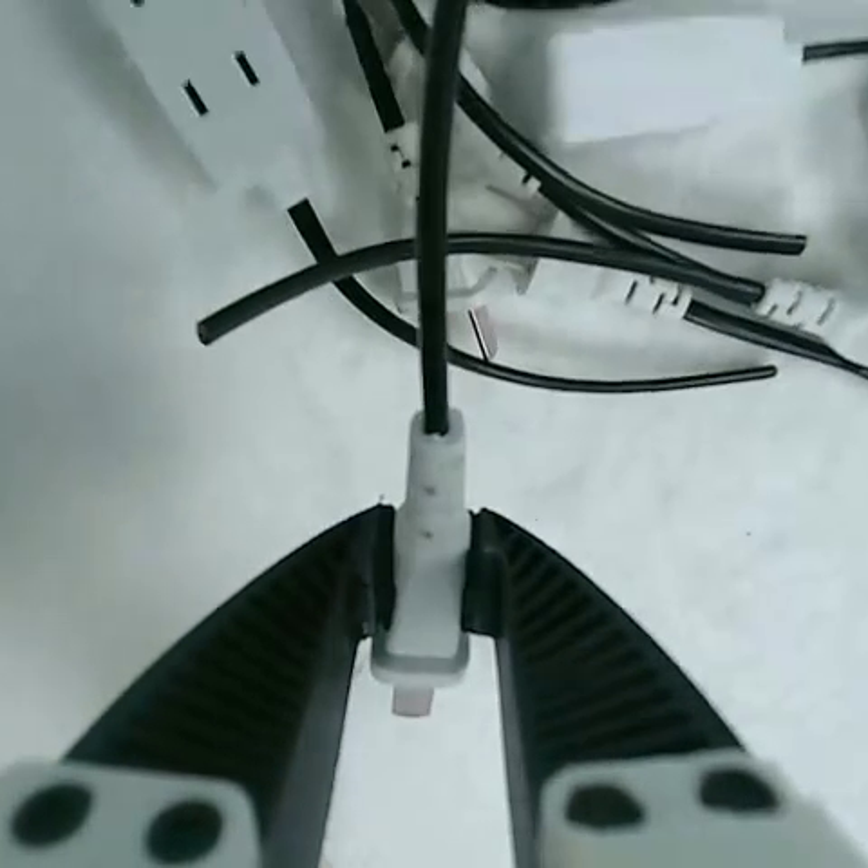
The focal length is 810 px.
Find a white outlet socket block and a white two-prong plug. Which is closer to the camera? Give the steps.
White outlet socket block: at (214, 82), depth ≈ 16.1 cm
White two-prong plug: at (422, 613), depth ≈ 12.8 cm
Compare the depths: 12.8 < 16.1
Closer to the camera: white two-prong plug
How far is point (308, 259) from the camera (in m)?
0.189
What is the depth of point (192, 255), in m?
0.187
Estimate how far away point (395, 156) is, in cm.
17.0
